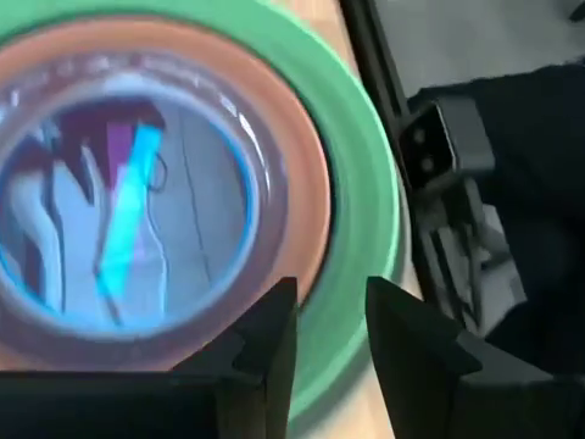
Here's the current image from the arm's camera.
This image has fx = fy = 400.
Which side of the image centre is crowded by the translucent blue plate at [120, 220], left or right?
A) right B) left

B

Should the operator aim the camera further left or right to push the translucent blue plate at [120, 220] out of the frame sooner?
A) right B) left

A

